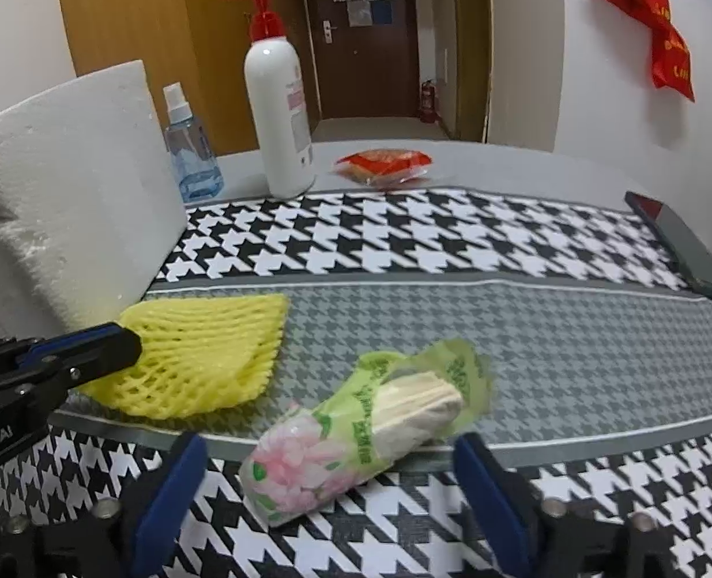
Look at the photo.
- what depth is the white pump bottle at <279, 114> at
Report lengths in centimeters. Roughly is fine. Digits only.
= 26
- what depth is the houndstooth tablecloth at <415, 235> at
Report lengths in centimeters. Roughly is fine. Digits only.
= 25
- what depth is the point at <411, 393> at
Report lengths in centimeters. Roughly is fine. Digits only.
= 10
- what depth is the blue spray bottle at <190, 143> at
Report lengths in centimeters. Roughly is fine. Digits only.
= 30
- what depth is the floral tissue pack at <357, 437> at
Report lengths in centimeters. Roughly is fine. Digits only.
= 10
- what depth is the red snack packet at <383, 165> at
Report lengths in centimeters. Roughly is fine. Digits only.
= 30
